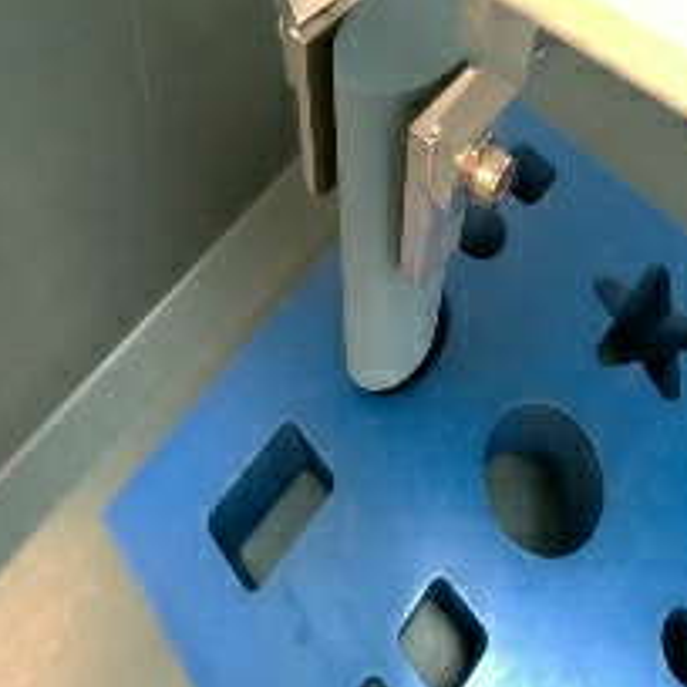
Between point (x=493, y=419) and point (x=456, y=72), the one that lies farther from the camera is point (x=493, y=419).
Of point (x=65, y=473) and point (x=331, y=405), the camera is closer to point (x=331, y=405).
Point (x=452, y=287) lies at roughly 221 mm from the camera.
